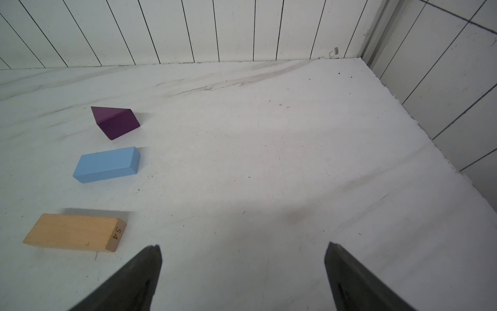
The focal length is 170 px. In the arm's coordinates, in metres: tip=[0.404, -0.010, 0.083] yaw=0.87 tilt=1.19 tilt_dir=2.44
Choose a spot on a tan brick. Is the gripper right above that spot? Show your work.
Tan brick: pixel (74, 232)
Spot straight below the gripper: (245, 277)
Offset right in the image ~ -0.152 m
Offset up in the image ~ 0.029 m
Image right, in the arm's axes = (cos(yaw), sin(yaw)) = (cos(0.87), sin(0.87)) = (0.645, 0.764)
Image up, in the arm's axes = (-sin(yaw), cos(yaw)) = (-0.764, 0.645)
Move = offset right * image right + offset up * image up = -0.152 * (0.645, 0.764) + 0.029 * (-0.764, 0.645) = (-0.120, -0.097) m
New position = tip + move = (0.404, -0.010) + (-0.120, -0.097) = (0.284, -0.107) m
Length of the move = sqrt((-0.120)**2 + (-0.097)**2) = 0.154 m
Lined up (within 0.02 m)? 0.154 >= 0.02, so no
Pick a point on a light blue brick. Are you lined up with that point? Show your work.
Light blue brick: pixel (106, 163)
Spot straight below the gripper: (245, 277)
Offset right in the image ~ -0.155 m
Offset up in the image ~ 0.097 m
Image right, in the arm's axes = (cos(yaw), sin(yaw)) = (cos(0.87), sin(0.87)) = (0.645, 0.764)
Image up, in the arm's axes = (-sin(yaw), cos(yaw)) = (-0.764, 0.645)
Move = offset right * image right + offset up * image up = -0.155 * (0.645, 0.764) + 0.097 * (-0.764, 0.645) = (-0.174, -0.056) m
New position = tip + move = (0.404, -0.010) + (-0.174, -0.056) = (0.230, -0.066) m
Length of the move = sqrt((-0.174)**2 + (-0.056)**2) = 0.183 m
Lined up (within 0.02 m)? 0.183 >= 0.02, so no
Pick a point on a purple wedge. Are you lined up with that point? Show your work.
Purple wedge: pixel (115, 122)
Spot straight below the gripper: (245, 277)
Offset right in the image ~ -0.169 m
Offset up in the image ~ 0.155 m
Image right, in the arm's axes = (cos(yaw), sin(yaw)) = (cos(0.87), sin(0.87)) = (0.645, 0.764)
Image up, in the arm's axes = (-sin(yaw), cos(yaw)) = (-0.764, 0.645)
Move = offset right * image right + offset up * image up = -0.169 * (0.645, 0.764) + 0.155 * (-0.764, 0.645) = (-0.227, -0.029) m
New position = tip + move = (0.404, -0.010) + (-0.227, -0.029) = (0.177, -0.039) m
Length of the move = sqrt((-0.227)**2 + (-0.029)**2) = 0.229 m
Lined up (within 0.02 m)? 0.229 >= 0.02, so no
